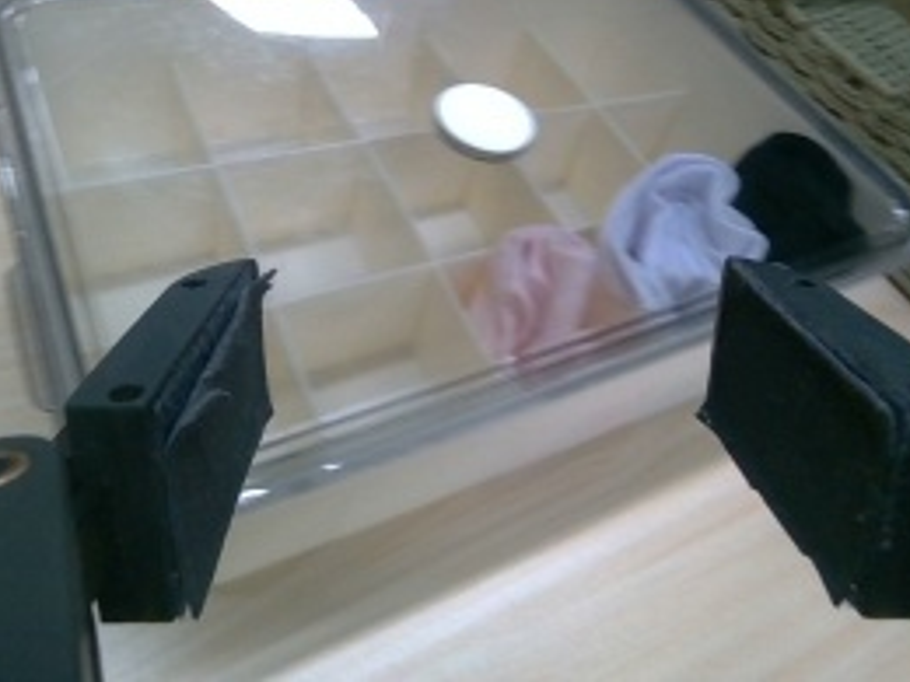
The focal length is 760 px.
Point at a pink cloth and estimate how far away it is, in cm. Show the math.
Pixel: (533, 292)
Opposite edges: (480, 277), (586, 313)
Apparent size = sqrt((586 - 480)^2 + (313 - 277)^2) = 112 px
Physical size: about 3.9 cm
Distance = focal length * physical size / apparent size = 760 * 3.9 / 112 = 26.5 cm
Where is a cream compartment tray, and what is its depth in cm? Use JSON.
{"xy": [253, 106], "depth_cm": 33.4}
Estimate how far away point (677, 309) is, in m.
0.233
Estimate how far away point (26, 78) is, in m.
0.247
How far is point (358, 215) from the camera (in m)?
0.312
